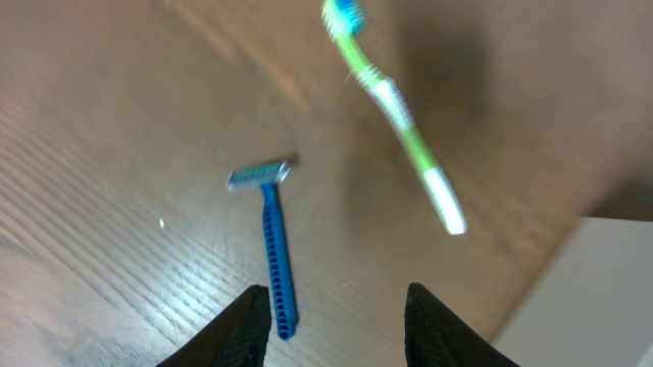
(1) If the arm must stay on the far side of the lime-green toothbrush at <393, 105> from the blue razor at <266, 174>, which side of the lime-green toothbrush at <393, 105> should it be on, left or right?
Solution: right
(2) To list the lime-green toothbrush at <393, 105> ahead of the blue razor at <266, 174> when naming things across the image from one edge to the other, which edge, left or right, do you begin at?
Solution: right
